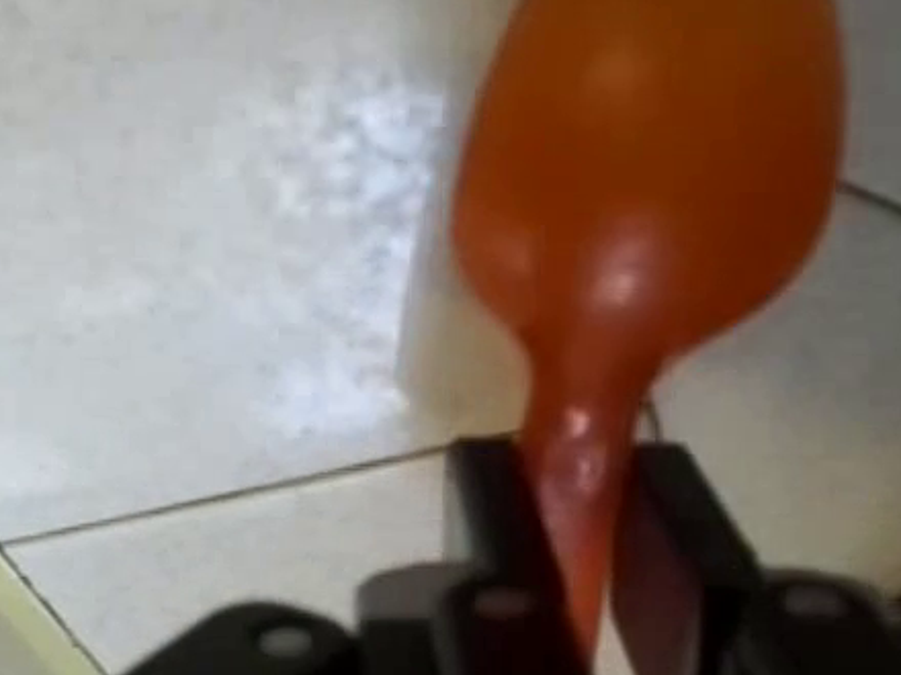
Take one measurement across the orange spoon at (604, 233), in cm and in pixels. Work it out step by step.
Real span: about 3.4 cm
Endpoints: (462, 156), (752, 313)
Span in pixels = sqrt((752 - 462)^2 + (313 - 156)^2) = 330 px
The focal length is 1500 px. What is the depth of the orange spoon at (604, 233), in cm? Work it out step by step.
Depth = focal length * real span / span in pixels = 1500 * 3.4 / 330 = 15.5 cm
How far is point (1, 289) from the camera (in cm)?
20.2
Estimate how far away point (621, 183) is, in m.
0.15
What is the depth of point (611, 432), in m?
0.16
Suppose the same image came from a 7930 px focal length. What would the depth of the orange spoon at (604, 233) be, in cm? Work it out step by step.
Depth = focal length * real span / span in pixels = 7930 * 3.4 / 330 = 81.7 cm
